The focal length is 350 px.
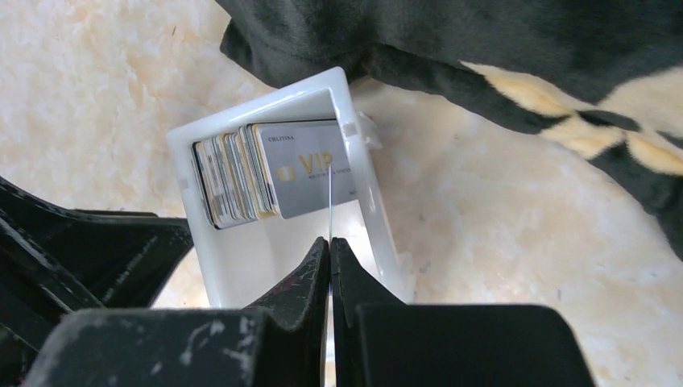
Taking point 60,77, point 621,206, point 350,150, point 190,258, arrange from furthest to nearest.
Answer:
point 60,77, point 190,258, point 621,206, point 350,150

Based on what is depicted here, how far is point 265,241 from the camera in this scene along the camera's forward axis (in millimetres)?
285

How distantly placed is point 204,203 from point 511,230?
0.205 m

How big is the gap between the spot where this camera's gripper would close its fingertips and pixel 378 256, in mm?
48

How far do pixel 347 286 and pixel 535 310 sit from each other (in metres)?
0.061

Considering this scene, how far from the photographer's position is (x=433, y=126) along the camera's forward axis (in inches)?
9.86

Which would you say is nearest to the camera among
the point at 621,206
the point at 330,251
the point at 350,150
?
the point at 330,251

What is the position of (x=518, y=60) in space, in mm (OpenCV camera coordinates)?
(78, -60, 153)

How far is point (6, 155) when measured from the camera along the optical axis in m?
0.362

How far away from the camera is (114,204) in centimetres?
32.9

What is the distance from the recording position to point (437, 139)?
0.821 ft

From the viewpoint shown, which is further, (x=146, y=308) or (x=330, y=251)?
(x=146, y=308)

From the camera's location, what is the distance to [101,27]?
0.322 m

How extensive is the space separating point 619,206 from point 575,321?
81mm

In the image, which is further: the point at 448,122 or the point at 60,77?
the point at 60,77

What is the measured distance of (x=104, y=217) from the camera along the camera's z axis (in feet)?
0.577

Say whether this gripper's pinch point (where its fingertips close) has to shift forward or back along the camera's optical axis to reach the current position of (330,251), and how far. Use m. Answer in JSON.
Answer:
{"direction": "back", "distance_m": 0.021}

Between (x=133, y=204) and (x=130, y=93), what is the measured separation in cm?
10.2

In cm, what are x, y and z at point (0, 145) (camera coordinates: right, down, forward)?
(-36.0, -5.3, 36.3)

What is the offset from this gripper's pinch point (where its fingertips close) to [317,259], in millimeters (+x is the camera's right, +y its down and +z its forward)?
(-4, 0, -35)

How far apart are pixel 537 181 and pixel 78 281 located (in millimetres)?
268

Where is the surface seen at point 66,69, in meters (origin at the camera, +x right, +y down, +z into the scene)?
(-0.269, -0.123, 0.335)

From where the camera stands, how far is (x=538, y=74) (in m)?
0.154

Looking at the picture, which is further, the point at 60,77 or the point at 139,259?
the point at 60,77

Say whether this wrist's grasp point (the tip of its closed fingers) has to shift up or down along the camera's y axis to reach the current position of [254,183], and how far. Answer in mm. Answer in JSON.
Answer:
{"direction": "up", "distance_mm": 28}

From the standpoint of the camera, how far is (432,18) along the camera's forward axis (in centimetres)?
16.7

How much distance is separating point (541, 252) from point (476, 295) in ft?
0.174
